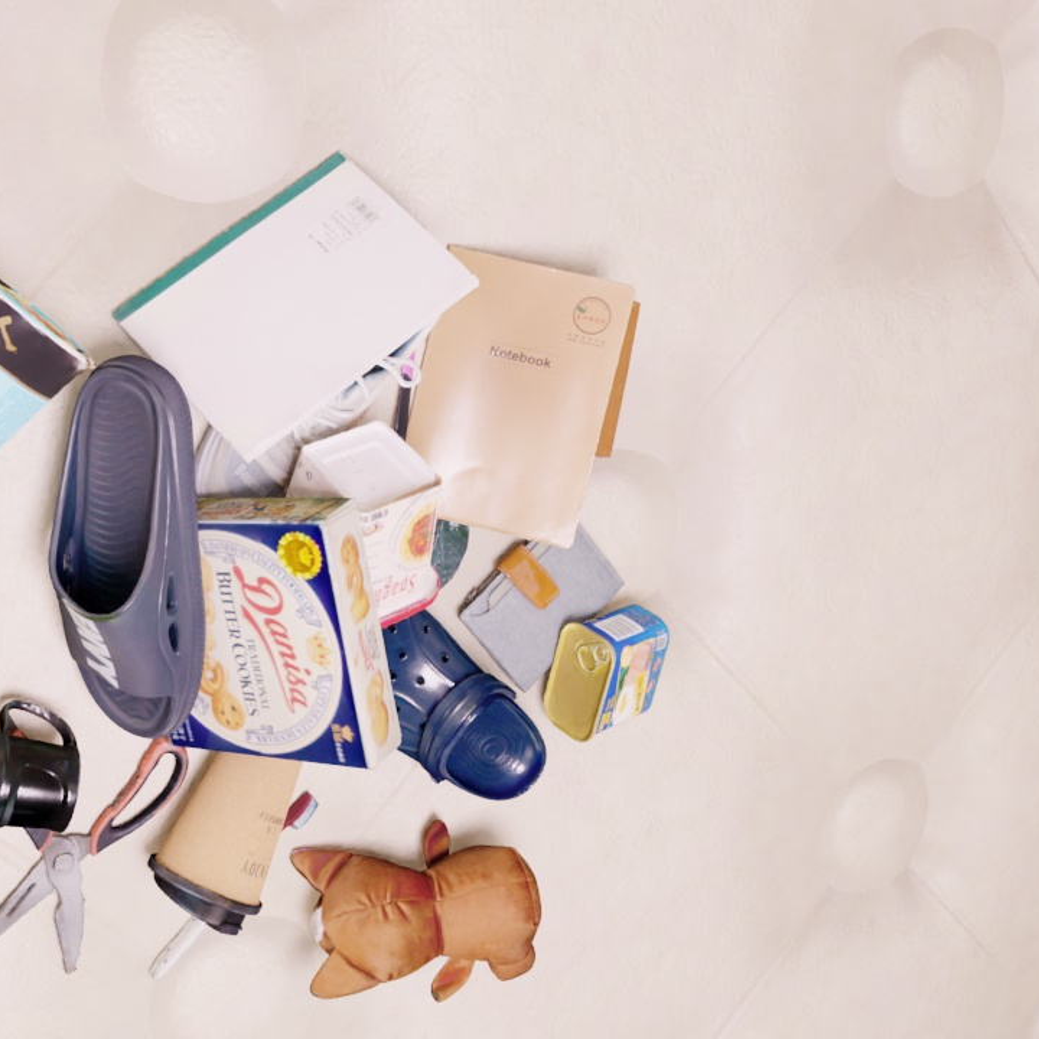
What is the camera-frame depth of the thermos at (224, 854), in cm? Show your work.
Opposite edges: (262, 757), (210, 927)
Physical size parallel to the image plane ≈ 13.5 cm
Apparent size = √((262 − 210)² + (927 − 757)²) = 178 px
Focal length ≈ 1320 px
Depth = focal length × physical size ÷ apparent size = 1320 × 13.5 ÷ 178 = 100.1 cm
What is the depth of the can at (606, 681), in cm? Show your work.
Opposite edges: (602, 614), (602, 732)
Physical size parallel to the image plane ≈ 10.0 cm
Apparent size = 732 − 614 = 118 px
Depth = focal length × physical size ÷ apparent size = 1320 × 10.0 ÷ 118 = 111.9 cm
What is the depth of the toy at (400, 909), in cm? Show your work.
Opposite edges: (316, 906), (542, 906)
Physical size parallel to the image plane ≈ 18.4 cm
Apparent size = 542 − 316 = 226 px
Depth = focal length × physical size ÷ apparent size = 1320 × 18.4 ÷ 226 = 107.5 cm
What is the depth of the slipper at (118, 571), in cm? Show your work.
Opposite edges: (115, 357), (142, 738)
Physical size parallel to the image plane ≈ 25.3 cm
Apparent size = √((142 − 115)² + (738 − 357)²) = 382 px
Depth = focal length × physical size ÷ apparent size = 1320 × 25.3 ÷ 382 = 87.4 cm
